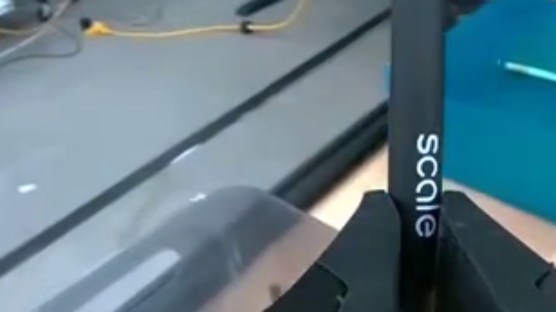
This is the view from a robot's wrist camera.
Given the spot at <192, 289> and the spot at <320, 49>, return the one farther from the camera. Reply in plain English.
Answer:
When the spot at <192, 289> and the spot at <320, 49> are compared by camera distance, the farther is the spot at <320, 49>.
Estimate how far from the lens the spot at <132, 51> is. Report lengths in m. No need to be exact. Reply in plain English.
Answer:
The camera is separated from the spot at <132, 51> by 2.8 m.
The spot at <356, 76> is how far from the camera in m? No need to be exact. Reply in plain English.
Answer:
In this image, the depth of the spot at <356, 76> is roughly 2.3 m.
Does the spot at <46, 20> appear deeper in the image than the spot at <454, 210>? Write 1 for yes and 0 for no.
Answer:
1
